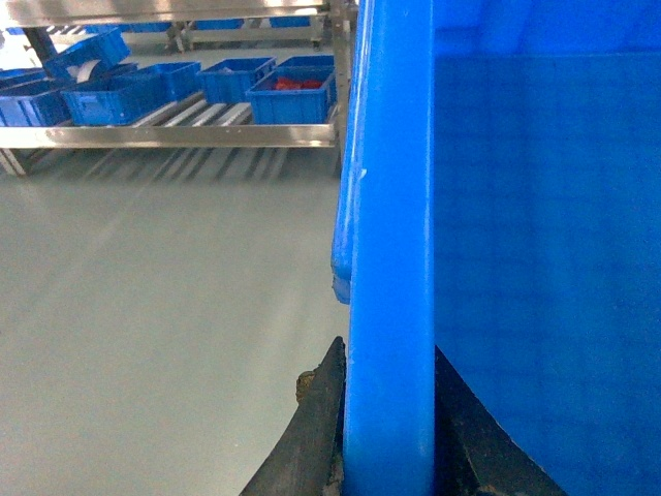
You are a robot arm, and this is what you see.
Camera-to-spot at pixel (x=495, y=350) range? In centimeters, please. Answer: 22.4
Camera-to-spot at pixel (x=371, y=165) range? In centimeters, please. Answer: 8.1
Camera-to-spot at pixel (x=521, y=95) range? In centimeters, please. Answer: 26.5
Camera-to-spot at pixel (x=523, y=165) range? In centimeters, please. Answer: 25.3
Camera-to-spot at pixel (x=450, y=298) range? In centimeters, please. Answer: 23.5
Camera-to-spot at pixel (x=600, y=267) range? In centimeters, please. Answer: 23.1
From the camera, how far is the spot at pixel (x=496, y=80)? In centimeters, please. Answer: 26.9
